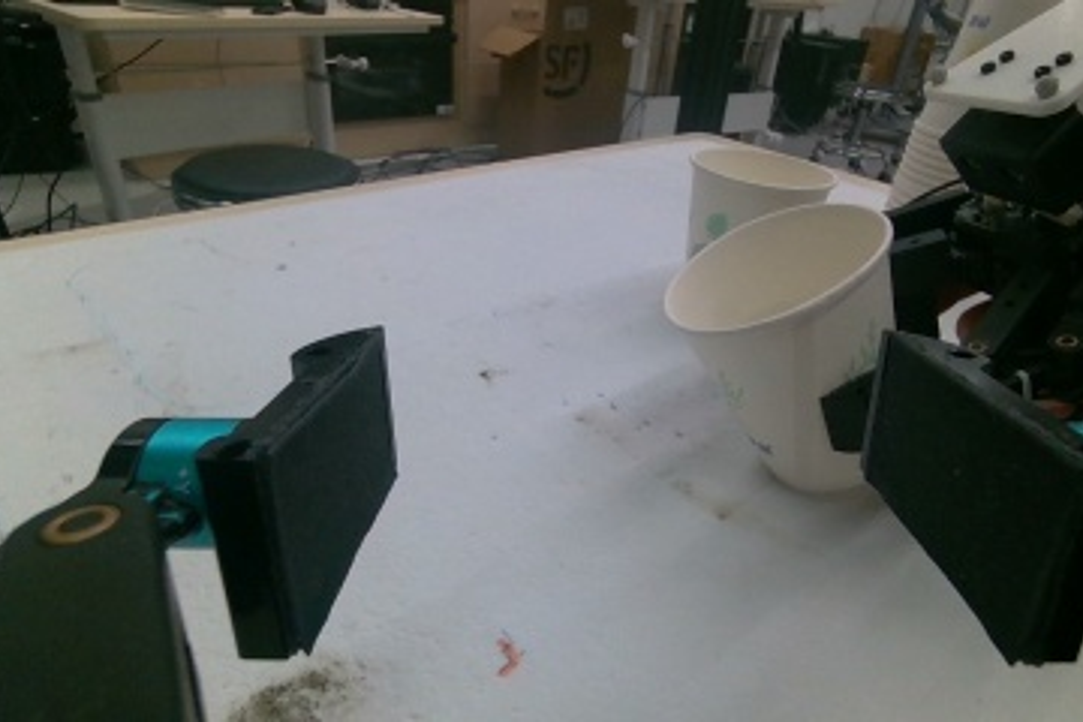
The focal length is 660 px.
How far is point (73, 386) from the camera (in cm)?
25.8
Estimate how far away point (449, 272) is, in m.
0.379
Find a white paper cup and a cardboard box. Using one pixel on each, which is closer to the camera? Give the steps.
White paper cup: pixel (771, 266), depth: about 25.5 cm
Cardboard box: pixel (561, 52), depth: about 250.4 cm
Depths: 25.5 < 250.4
Answer: white paper cup
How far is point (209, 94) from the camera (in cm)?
174.3
